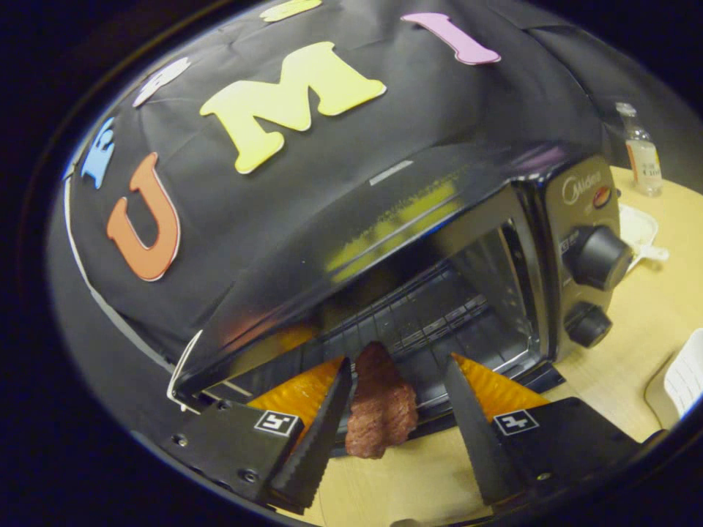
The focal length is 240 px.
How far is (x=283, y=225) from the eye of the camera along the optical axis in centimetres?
45.2

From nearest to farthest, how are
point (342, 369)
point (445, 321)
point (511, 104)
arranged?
point (342, 369) → point (445, 321) → point (511, 104)

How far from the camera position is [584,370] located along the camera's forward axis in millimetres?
101

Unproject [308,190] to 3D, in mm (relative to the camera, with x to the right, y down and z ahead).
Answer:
(-88, -160, 434)

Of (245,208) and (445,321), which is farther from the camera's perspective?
(245,208)

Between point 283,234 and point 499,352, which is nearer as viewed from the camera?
point 499,352

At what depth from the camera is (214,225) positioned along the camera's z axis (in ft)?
1.456

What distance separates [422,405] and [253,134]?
0.575 metres

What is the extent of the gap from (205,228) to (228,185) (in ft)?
0.380

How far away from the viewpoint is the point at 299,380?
11.5 centimetres

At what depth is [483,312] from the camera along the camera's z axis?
0.637 feet

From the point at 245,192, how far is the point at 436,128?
0.415 m

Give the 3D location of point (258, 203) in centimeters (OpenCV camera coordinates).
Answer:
(-19.5, -13.6, 43.9)

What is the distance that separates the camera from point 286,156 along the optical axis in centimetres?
41.3

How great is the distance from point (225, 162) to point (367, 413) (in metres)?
0.541

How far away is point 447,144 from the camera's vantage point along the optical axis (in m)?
0.397

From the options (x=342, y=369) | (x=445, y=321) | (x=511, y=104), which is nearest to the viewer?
(x=342, y=369)

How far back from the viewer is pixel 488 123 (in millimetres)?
368

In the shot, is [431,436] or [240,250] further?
[240,250]

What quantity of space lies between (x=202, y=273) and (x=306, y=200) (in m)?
0.310

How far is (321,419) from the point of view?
0.078 metres

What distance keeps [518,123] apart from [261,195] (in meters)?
0.618

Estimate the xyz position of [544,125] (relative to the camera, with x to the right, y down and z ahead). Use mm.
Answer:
(467, -431, 343)
